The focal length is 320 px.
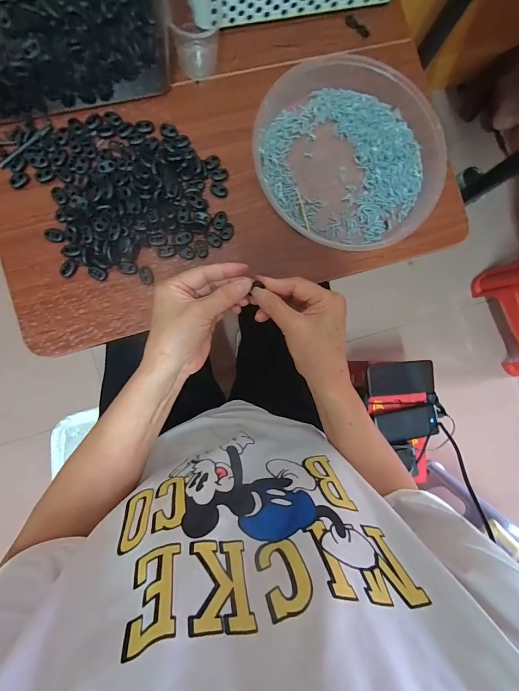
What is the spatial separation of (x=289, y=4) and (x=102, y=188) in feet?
1.08

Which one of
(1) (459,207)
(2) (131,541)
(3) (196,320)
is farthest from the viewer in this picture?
(1) (459,207)

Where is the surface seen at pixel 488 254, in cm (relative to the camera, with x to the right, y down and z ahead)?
(70.8, -28.2, 100.4)

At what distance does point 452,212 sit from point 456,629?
44.8 cm

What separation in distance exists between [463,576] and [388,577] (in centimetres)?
5.3

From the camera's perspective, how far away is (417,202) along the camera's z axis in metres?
0.42

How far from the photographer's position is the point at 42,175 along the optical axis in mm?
378

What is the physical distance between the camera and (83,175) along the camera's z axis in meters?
0.38

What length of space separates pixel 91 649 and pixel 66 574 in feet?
0.21

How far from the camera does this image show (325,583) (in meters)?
0.19

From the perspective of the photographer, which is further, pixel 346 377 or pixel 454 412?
pixel 454 412

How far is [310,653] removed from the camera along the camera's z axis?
0.16 m

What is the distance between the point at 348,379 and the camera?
319 millimetres

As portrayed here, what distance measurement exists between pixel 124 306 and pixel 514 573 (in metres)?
0.42

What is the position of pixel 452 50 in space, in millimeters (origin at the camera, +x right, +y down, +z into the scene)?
(539, -823, 905)

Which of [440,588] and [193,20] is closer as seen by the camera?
[440,588]

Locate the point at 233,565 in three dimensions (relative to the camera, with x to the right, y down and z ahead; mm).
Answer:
(-17, 146, 215)

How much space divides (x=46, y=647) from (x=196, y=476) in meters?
0.14

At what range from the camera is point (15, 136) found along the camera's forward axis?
1.236 ft

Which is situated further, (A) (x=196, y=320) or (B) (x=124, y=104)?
(B) (x=124, y=104)

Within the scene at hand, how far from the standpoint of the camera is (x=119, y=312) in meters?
0.39

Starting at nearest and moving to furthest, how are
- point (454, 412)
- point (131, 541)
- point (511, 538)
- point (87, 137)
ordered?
point (131, 541)
point (87, 137)
point (511, 538)
point (454, 412)

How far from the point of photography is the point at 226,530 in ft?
0.79
